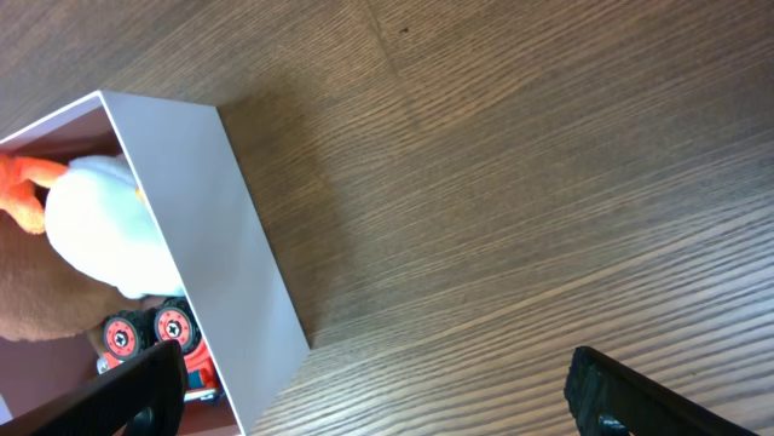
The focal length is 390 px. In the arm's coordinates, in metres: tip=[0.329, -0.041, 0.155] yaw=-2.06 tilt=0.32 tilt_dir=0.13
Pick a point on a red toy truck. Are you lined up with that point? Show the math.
Red toy truck: at (165, 322)
Going straight down, the gripper lands at: (433, 227)
Offset right in the image ≈ -0.155 m
Offset up in the image ≈ -0.053 m
Image right, in the arm's axes = (cos(yaw), sin(yaw)) = (cos(-2.06), sin(-2.06)) = (-0.470, -0.883)
Image up, in the arm's axes = (-sin(yaw), cos(yaw)) = (0.883, -0.470)
Move = offset right × image right + offset up × image up = -0.155 × (-0.470, -0.883) + (-0.053) × (0.883, -0.470) = (0.026, 0.162) m
New position = tip + move = (0.329, -0.041) + (0.026, 0.162) = (0.355, 0.121) m
Distance to move = √(0.026² + 0.162²) = 0.164 m
Lined up (within 0.02 m)? 0.164 ≥ 0.02, so no
